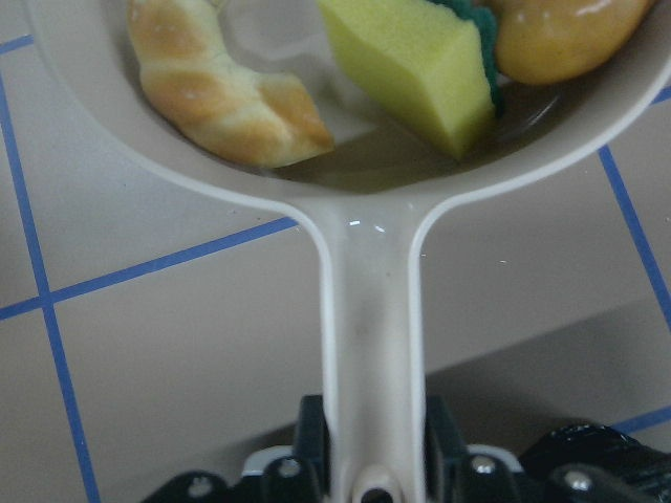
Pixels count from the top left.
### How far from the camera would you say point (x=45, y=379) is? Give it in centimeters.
40.2 cm

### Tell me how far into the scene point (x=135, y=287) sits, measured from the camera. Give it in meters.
0.407 m

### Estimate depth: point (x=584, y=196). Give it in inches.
15.4 in

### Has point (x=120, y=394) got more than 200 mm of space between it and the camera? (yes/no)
yes

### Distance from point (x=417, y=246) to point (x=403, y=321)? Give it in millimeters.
24 mm

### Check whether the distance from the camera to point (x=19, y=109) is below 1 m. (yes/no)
yes

